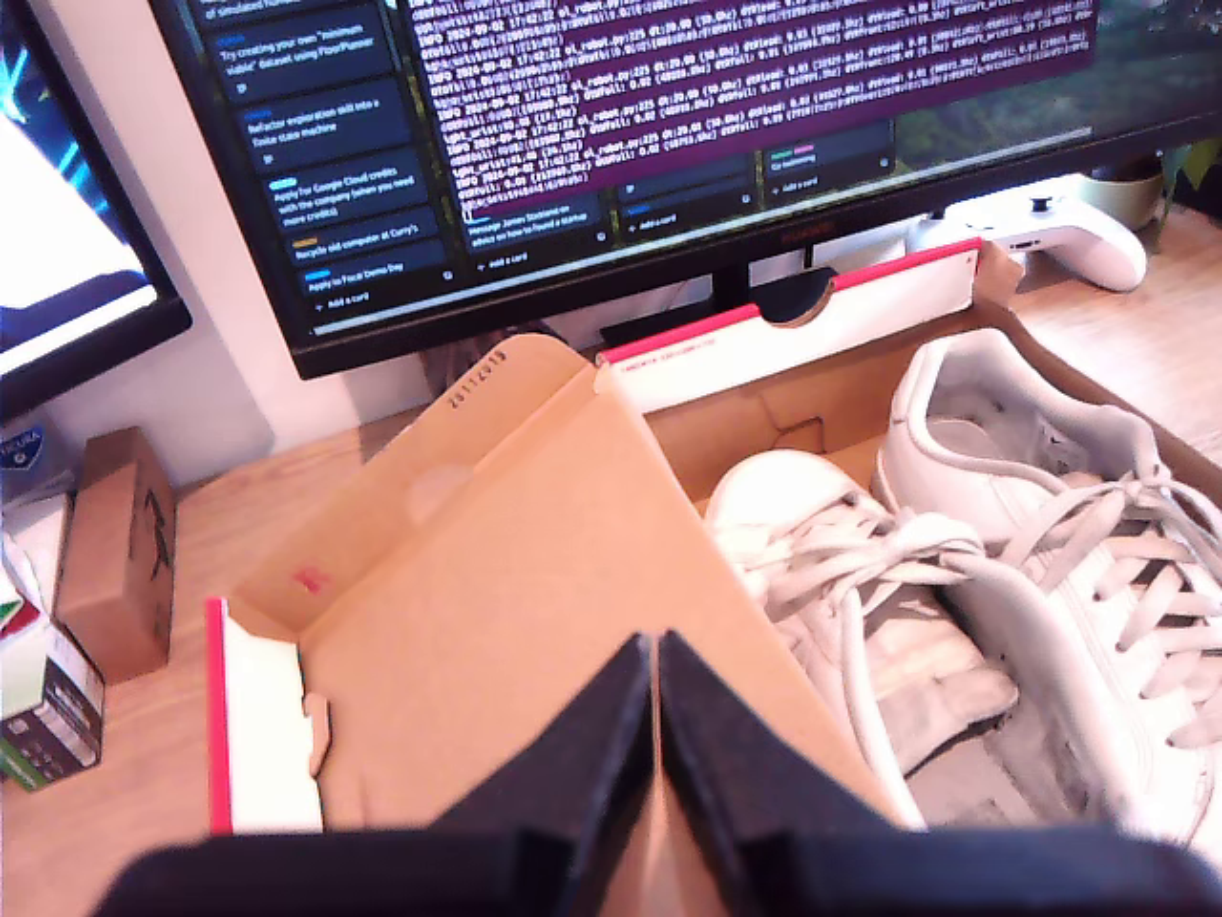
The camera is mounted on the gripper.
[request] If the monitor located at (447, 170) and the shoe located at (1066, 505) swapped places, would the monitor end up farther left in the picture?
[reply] no
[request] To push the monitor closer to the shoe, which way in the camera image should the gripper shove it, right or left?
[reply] right
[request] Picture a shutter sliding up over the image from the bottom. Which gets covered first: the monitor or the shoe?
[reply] the shoe
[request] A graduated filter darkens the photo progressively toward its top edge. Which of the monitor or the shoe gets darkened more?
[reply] the monitor
